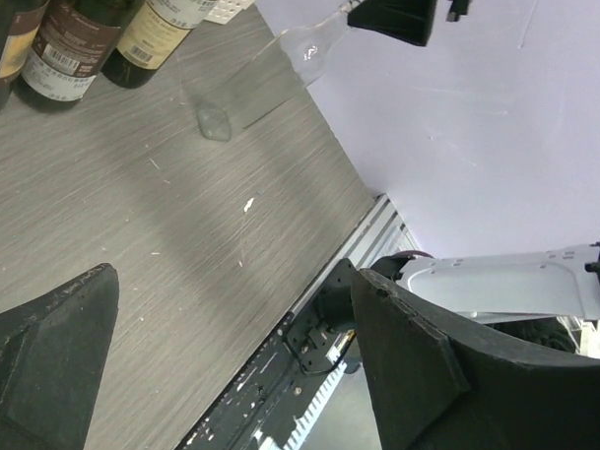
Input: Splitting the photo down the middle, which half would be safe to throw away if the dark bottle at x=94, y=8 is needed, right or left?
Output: right
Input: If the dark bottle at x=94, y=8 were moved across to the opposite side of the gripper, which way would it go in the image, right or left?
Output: right
